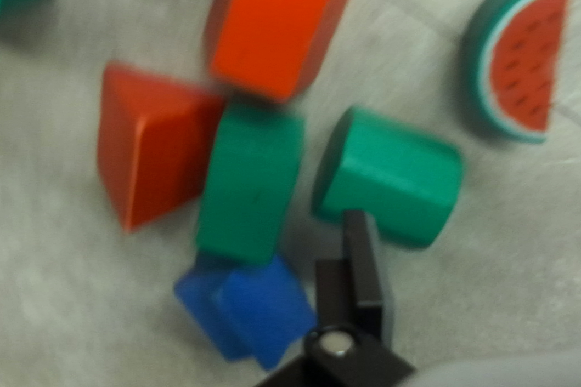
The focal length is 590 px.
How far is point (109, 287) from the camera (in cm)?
25.6
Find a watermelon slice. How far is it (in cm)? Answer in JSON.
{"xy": [512, 38], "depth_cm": 17.6}
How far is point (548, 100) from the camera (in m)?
0.185
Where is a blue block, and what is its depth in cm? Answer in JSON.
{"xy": [263, 303], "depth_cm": 21.6}
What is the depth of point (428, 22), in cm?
19.4
